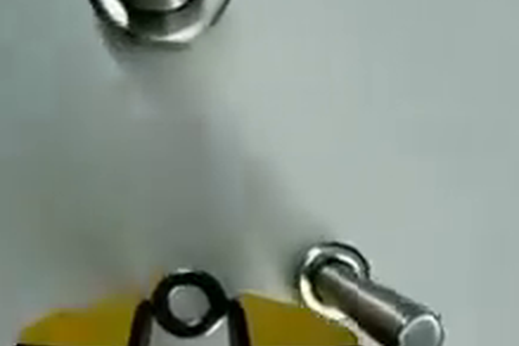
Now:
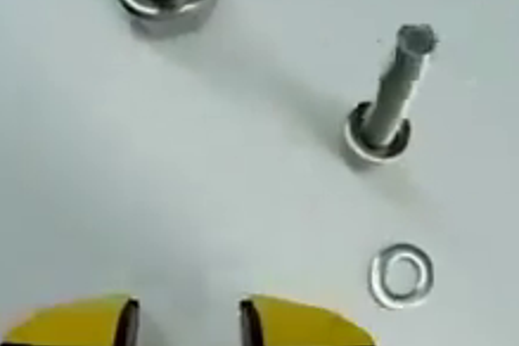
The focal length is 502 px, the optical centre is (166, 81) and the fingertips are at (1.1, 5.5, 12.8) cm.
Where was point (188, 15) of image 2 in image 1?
[177, 43]
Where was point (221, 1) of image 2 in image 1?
[224, 22]
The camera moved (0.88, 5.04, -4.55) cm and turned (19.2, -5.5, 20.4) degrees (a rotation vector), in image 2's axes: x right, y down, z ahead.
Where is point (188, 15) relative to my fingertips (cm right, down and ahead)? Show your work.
Same point in image 1: (177, 43)
Lens distortion: small
With the camera's turn undone = (177, 43) rotated by (-19.2, 5.5, -20.4) degrees = (242, 201)
Disparity in y = 201 - 15 = 186 px
Pixels from centre = 201 - 81 = 120 px
Depth = (focal length * move down - pixels from centre * move ahead) / disparity = (502 * 5.04 - 120 * (-4.55)) / 186 = (2530.08 - (-546)) / 186 = 3076.08 / 186 = 16.5 cm
Right of the camera = (x - centre x) * depth / focal length = (188 - 166) * 16.5 / 502 = 0.7 cm
Down from the camera = (y - centre y) * depth / focal length = (15 - 81) * 16.5 / 502 = -2.2 cm
From the fingertips = (right, down, depth) - fingertips = (0.7, -2.2, 16.5) - (1.1, 5.5, 12.8) = (-0.4, -7.7, 3.7) cm
Between the fingers? no
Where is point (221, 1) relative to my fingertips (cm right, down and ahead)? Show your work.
Same point in image 1: (224, 22)
Lens distortion: small
With the camera's turn undone = (224, 22) rotated by (-19.2, 5.5, -20.4) degrees = (279, 163)
Disparity in y = 163 - 1 = 162 px
Pixels from centre = 163 - 81 = 82 px
Depth = (focal length * move down - pixels from centre * move ahead) / disparity = (502 * 5.04 - 82 * (-4.55)) / 162 = (2530.08 - (-373.1)) / 162 = 2903.18 / 162 = 17.9 cm
Right of the camera = (x - centre x) * depth / focal length = (221 - 166) * 17.9 / 502 = 2.0 cm
Down from the camera = (y - centre y) * depth / focal length = (1 - 81) * 17.9 / 502 = -2.9 cm
From the fingertips = (right, down, depth) - fingertips = (2.0, -2.9, 17.9) - (1.1, 5.5, 12.8) = (0.9, -8.4, 5.1) cm
Between the fingers? no
